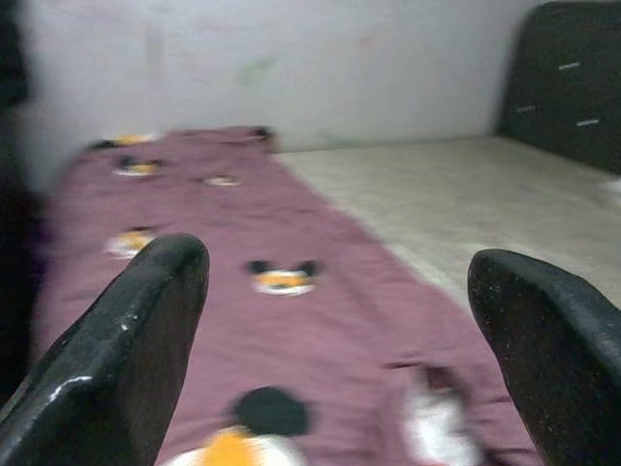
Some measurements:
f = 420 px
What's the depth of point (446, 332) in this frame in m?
approximately 0.660 m

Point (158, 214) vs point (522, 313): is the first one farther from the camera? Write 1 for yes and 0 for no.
1

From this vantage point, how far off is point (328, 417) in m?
approximately 0.520 m

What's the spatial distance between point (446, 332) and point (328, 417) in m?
approximately 0.248 m

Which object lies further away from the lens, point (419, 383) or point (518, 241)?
point (518, 241)

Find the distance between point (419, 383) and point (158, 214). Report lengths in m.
approximately 0.719 m

